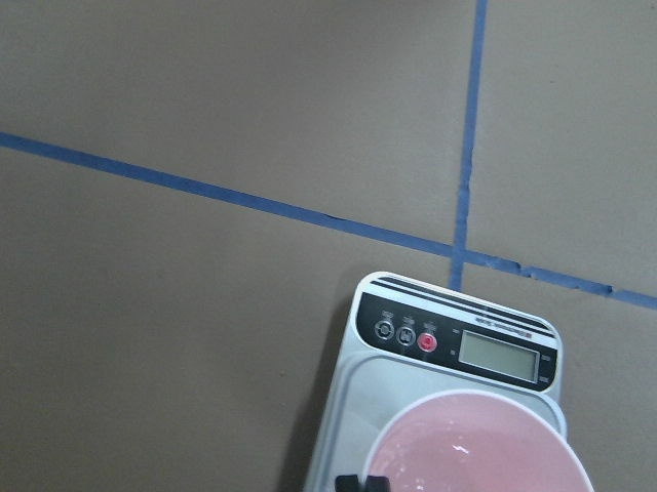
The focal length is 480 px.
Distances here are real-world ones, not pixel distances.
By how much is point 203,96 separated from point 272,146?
63 mm

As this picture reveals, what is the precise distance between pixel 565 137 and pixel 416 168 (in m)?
0.144

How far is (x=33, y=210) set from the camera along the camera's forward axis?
30.6 centimetres

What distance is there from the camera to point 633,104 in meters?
0.438

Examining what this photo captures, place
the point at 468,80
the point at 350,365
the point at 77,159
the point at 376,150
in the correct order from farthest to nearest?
the point at 468,80, the point at 376,150, the point at 77,159, the point at 350,365

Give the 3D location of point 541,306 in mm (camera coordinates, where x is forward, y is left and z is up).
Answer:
(357, -159, -44)

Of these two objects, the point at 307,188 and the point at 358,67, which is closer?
the point at 307,188

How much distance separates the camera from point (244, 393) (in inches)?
11.73

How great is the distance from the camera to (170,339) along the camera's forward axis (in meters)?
0.299

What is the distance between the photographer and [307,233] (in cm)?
33.8

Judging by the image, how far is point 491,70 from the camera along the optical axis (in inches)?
16.41

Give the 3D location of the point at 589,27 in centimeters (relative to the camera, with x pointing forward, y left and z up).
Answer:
(45.7, -25.1, 21.4)

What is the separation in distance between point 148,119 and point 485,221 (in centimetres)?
26.1

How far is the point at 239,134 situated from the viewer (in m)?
0.351

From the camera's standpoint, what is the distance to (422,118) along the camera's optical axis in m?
0.387

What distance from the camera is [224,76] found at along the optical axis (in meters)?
0.363

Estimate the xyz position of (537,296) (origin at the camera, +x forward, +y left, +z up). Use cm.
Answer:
(35.9, -15.7, -3.6)

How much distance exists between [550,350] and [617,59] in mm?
305

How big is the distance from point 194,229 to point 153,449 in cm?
13.9

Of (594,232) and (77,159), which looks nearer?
(77,159)

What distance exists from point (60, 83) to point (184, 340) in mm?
204

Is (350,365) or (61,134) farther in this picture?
(61,134)

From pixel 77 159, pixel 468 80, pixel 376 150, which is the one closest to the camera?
pixel 77 159
